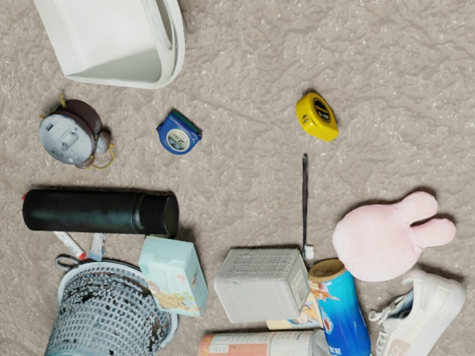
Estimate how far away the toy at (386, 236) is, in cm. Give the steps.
Edge pixels: (344, 265), (436, 201)
Real size across the view ≈ 15.3 cm
Apparent size = √((436 - 344)² + (265 - 201)²) = 112 px
Focal length ≈ 740 px
Distance from the camera = focal length · real size / apparent size = 740 · 15.3 / 112 = 101.1 cm
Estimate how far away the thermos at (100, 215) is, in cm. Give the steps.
Edge pixels: (22, 207), (179, 214)
Real size across the view ≈ 24.5 cm
Apparent size = √((179 - 22)² + (214 - 207)²) = 157 px
Distance from the camera = focal length · real size / apparent size = 740 · 24.5 / 157 = 115.5 cm
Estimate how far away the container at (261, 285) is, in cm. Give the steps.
Edge pixels: (214, 288), (309, 288)
Real size across the view ≈ 14.3 cm
Apparent size = 309 - 214 = 95 px
Distance from the camera = focal length · real size / apparent size = 740 · 14.3 / 95 = 111.4 cm
